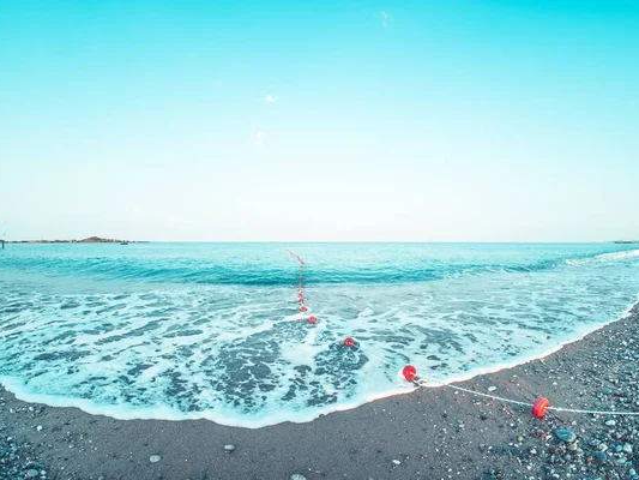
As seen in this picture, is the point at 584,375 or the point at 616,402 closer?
the point at 616,402

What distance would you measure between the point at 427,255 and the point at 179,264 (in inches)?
1511

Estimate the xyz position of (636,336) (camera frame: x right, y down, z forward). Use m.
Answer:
(8.46, 2.59, 8.52)

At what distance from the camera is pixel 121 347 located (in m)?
8.99

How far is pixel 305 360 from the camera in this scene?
789 centimetres

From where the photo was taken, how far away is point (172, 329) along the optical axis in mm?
10853

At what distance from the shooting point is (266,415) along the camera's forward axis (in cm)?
532

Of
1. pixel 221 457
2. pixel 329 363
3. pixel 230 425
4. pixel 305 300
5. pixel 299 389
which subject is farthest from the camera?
pixel 305 300

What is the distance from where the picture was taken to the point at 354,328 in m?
10.8

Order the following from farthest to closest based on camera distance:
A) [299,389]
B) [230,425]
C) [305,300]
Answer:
[305,300] → [299,389] → [230,425]

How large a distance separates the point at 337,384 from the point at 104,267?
32637mm

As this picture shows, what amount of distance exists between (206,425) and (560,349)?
8.12 metres

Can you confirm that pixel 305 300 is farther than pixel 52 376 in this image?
Yes

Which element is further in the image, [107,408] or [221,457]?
[107,408]

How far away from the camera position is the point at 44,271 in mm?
28923

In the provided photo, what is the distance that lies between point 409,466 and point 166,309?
41.6ft

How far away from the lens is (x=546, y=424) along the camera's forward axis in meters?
4.74

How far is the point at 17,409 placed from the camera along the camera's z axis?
557 centimetres

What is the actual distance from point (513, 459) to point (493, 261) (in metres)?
42.4

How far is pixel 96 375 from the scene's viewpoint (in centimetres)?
709

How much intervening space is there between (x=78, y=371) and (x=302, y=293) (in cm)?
1179

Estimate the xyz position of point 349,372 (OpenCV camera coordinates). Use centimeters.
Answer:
(65, 284, 705)

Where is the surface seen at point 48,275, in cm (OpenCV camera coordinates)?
(-2082, 277, 2635)
